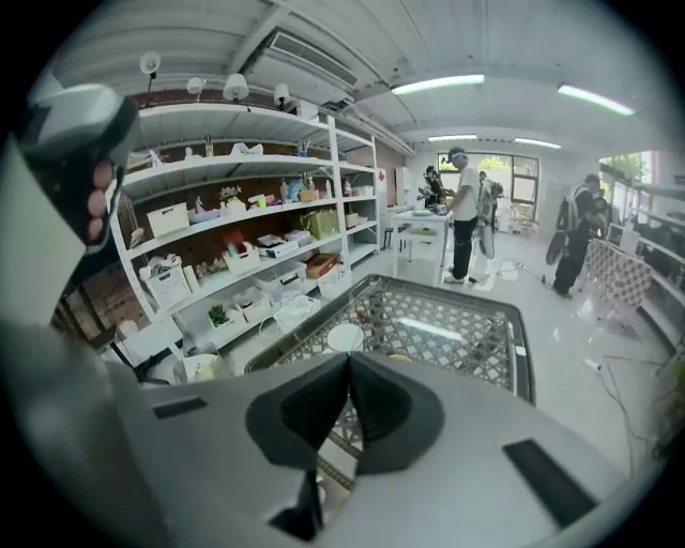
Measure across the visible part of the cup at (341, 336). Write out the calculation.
Physical span ≈ 7.4 cm
Edge pixels: (326, 336), (363, 336)
Span in the image = 363 − 326 = 37 px
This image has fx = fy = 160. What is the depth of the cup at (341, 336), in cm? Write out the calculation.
Distance = focal length × physical span / span in the image = 160 × 7.4 / 37 = 32.0 cm
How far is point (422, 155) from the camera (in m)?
4.337
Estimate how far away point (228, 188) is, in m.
1.151
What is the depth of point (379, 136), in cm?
305.8
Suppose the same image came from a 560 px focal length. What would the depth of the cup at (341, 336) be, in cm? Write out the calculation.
Distance = focal length × physical span / span in the image = 560 × 7.4 / 37 = 112.0 cm
